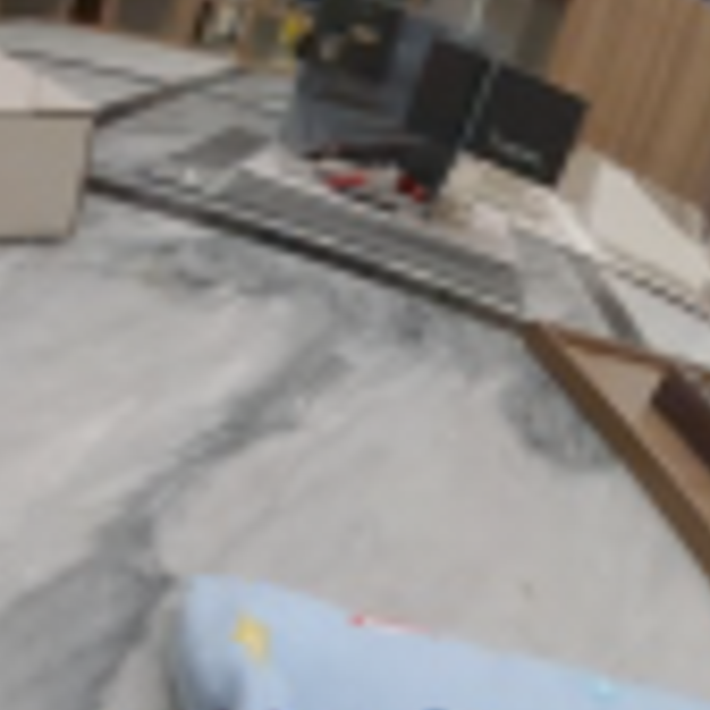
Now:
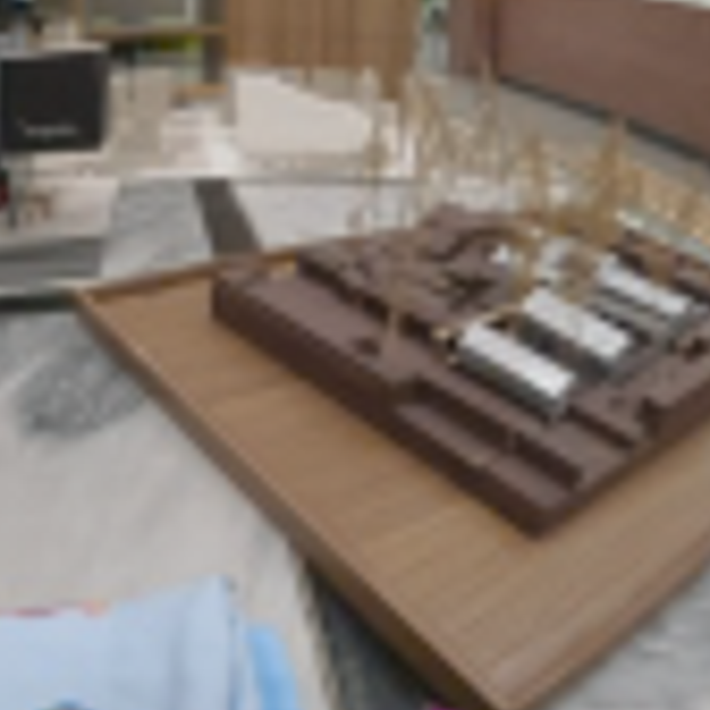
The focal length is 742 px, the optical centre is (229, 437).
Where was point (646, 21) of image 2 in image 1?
out of view
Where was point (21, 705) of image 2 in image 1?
out of view
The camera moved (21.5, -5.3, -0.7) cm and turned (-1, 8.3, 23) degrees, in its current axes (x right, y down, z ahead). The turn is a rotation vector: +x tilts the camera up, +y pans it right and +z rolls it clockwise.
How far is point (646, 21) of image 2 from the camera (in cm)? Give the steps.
Match in image 1: out of view, so can't triangulate
Depth by eye ≈ 407.8 cm
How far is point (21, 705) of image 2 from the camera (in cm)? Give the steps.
Match in image 1: out of view, so can't triangulate
Depth by eye ≈ 22.9 cm
